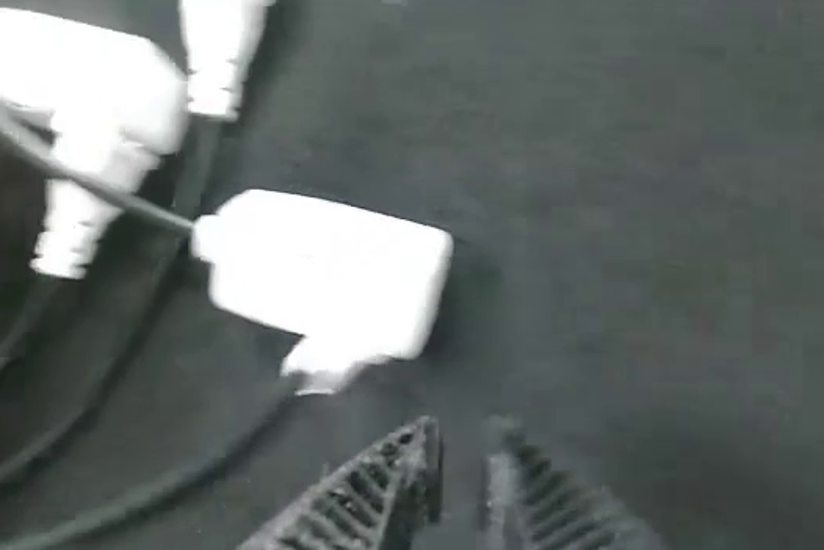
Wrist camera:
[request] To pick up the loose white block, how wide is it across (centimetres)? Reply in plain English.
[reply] I'd put it at 5.3 cm.
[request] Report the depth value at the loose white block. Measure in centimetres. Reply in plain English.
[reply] I'd say 15.7 cm.
